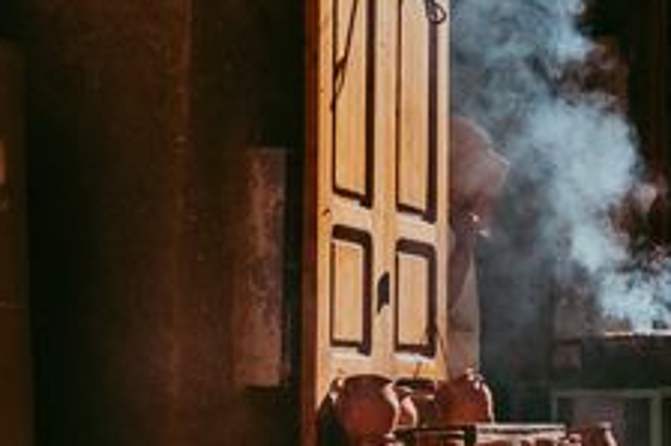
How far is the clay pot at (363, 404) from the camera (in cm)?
477.0
